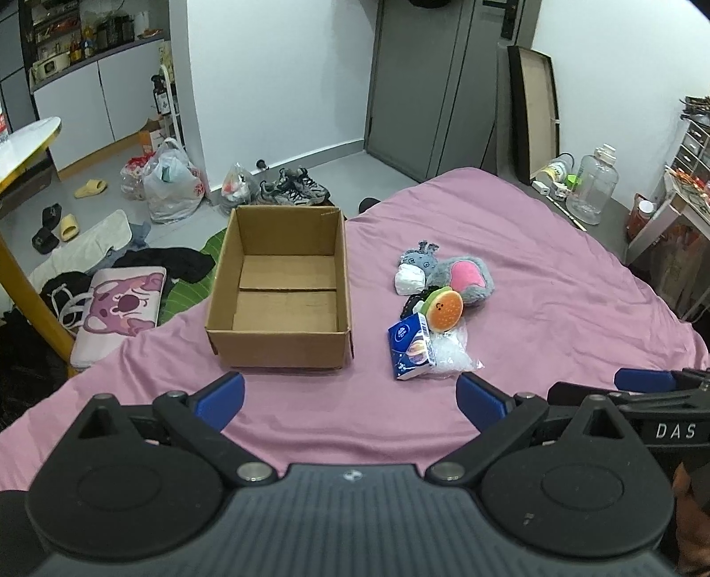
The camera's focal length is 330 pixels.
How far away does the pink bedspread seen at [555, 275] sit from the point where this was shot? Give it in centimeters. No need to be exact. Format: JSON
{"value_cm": 52}
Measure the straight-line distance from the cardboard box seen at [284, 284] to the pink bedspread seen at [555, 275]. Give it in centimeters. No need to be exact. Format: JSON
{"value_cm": 47}
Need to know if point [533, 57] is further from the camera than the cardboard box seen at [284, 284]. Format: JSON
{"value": true}
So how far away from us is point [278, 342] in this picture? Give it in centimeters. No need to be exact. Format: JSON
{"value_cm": 34}
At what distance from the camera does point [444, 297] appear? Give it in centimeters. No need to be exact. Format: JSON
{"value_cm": 41}
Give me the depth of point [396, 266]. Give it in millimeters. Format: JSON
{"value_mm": 517}
